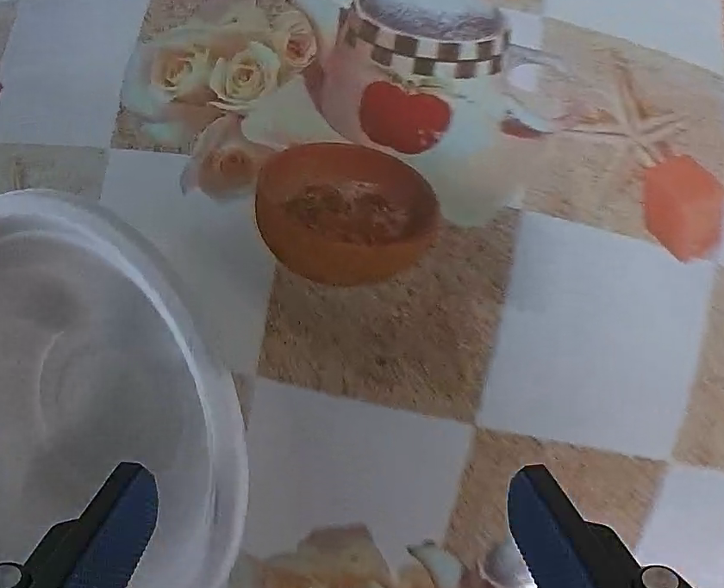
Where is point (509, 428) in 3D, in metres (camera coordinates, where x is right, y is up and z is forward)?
(0.043, -0.038, 0.145)

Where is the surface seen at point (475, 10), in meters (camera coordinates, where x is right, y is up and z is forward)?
(0.035, 0.086, 0.142)

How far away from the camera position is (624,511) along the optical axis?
0.14 meters

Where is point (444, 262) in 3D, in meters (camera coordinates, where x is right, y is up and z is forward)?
(0.023, 0.009, 0.146)

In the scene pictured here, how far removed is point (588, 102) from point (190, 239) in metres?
0.13

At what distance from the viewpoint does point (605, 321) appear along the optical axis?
141 mm

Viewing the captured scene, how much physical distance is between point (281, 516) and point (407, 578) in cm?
4.5

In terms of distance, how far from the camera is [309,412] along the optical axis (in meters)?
0.15

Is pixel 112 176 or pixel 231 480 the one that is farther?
pixel 112 176

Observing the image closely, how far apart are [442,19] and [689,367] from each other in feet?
0.42

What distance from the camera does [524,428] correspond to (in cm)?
14.4

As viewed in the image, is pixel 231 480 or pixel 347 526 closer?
pixel 231 480

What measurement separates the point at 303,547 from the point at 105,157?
0.14 meters

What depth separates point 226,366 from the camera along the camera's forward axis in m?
0.15

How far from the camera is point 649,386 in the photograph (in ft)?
0.46

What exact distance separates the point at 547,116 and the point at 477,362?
0.07m

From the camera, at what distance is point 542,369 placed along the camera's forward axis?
0.14 m

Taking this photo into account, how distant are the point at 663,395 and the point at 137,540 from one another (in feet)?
0.47

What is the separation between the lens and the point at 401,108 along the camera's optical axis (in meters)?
0.15

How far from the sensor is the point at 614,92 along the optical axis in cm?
13.8
